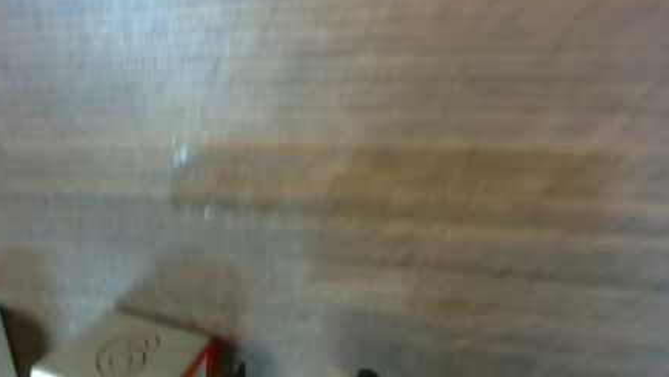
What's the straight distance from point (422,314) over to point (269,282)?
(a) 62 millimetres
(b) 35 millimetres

(b)

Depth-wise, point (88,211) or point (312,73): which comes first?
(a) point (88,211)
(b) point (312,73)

(b)

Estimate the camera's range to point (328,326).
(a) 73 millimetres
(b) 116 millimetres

(b)

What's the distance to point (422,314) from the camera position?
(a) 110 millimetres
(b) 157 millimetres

(a)

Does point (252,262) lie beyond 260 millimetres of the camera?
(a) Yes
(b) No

(b)

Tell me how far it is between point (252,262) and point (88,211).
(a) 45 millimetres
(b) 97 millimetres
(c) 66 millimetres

(a)

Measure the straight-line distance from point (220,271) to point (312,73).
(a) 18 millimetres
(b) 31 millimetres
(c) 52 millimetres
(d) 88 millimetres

(c)

